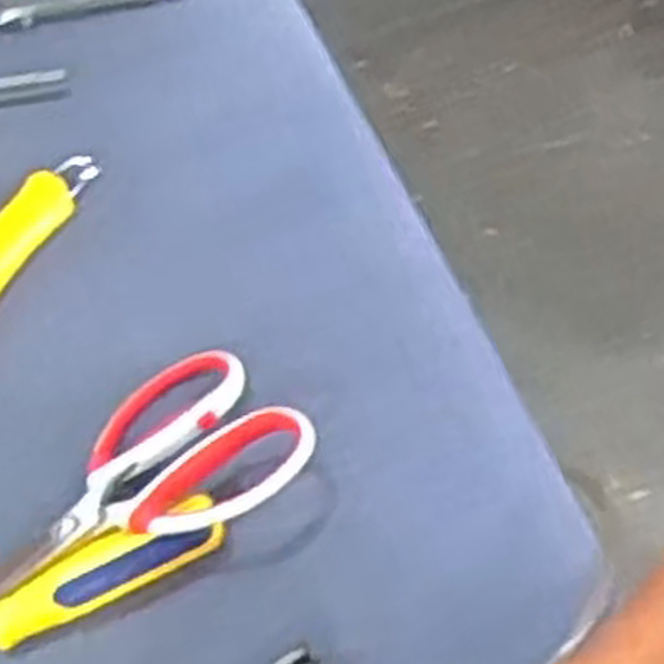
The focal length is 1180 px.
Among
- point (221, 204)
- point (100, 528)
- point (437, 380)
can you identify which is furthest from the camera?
point (221, 204)

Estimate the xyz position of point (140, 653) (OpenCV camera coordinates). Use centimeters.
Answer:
(-8.7, 14.5, 53.7)

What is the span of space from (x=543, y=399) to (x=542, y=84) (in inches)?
20.96

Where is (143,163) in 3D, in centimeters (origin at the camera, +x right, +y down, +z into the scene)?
(-11.2, -10.0, 70.2)

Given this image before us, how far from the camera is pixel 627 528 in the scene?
52.95 inches

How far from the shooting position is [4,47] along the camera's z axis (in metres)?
0.751

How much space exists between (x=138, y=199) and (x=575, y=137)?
109.8cm

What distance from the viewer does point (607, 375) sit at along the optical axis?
1.471 metres

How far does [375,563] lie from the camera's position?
0.568 m

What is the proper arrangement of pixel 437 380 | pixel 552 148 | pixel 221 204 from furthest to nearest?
1. pixel 552 148
2. pixel 221 204
3. pixel 437 380

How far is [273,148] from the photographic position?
2.378 feet

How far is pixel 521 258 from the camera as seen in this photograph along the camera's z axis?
155.4 cm

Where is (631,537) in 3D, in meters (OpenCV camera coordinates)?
(0.334, 0.229, 1.337)

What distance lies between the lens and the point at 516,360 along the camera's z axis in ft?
4.825

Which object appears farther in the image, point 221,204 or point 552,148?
point 552,148

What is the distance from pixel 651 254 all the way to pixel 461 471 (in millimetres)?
1043

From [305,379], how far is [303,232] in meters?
0.114

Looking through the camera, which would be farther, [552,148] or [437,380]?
[552,148]

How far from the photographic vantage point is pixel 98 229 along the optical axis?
66.9 cm

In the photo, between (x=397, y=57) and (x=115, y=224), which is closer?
(x=115, y=224)

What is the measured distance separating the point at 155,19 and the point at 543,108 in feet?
3.439

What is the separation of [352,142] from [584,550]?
0.980 ft

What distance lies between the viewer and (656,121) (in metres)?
1.672
